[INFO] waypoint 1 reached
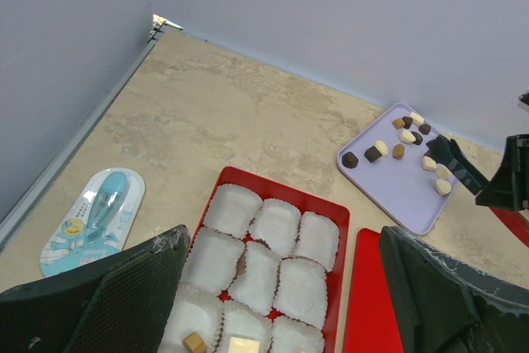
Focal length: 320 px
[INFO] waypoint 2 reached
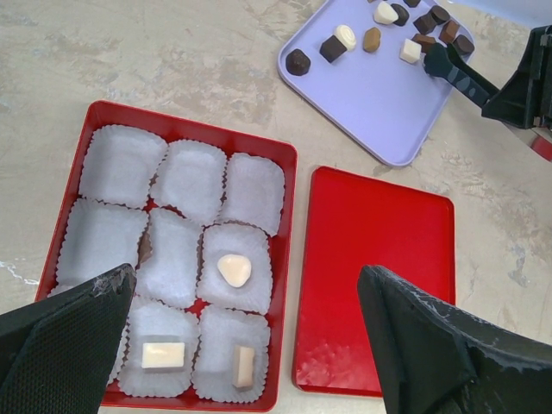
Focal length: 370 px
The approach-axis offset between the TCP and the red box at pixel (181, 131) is 0.23 m.
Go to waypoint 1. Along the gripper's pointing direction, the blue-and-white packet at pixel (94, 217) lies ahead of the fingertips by 0.15 m.
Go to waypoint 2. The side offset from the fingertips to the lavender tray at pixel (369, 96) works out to 0.14 m to the right.
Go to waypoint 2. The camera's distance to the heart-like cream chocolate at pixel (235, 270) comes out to 0.37 m.
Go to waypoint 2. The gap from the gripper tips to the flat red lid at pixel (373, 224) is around 0.33 m.
